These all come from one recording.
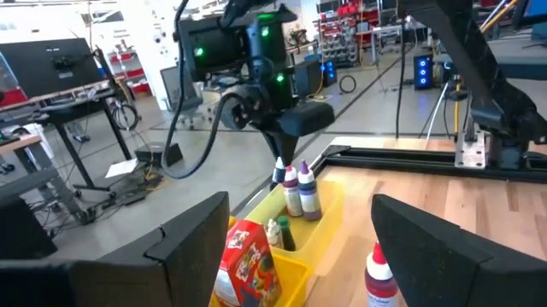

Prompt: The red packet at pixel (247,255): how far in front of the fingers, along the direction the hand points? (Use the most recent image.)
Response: 16.4 centimetres.

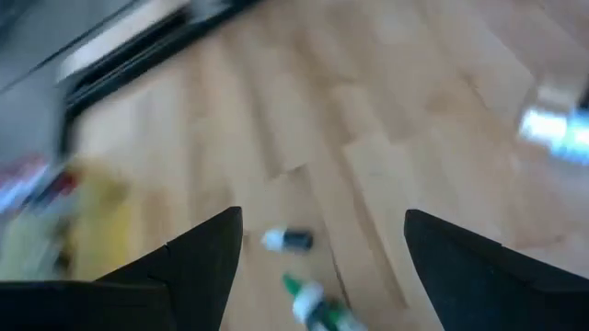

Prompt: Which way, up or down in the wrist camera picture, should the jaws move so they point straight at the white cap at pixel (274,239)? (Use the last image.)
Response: Down.

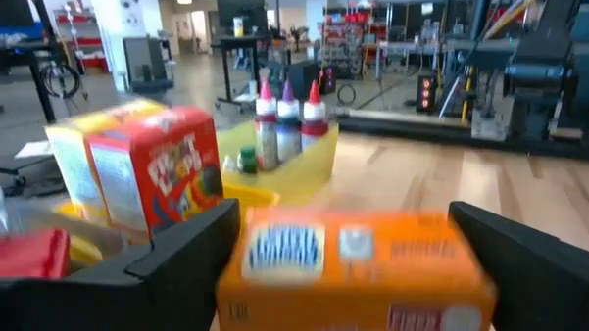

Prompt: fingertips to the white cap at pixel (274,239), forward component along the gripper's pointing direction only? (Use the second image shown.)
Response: 14.2 centimetres.

